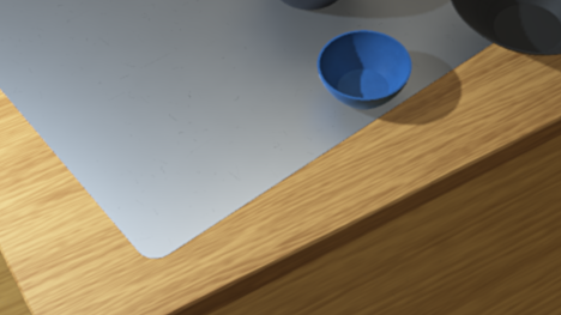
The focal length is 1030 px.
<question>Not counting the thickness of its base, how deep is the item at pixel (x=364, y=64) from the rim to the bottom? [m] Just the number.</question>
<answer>0.03</answer>
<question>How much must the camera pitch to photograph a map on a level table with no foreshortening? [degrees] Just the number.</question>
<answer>38</answer>
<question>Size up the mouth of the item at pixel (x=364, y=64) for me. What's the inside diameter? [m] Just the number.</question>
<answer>0.08</answer>
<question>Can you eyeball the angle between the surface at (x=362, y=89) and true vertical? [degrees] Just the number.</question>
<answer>90</answer>
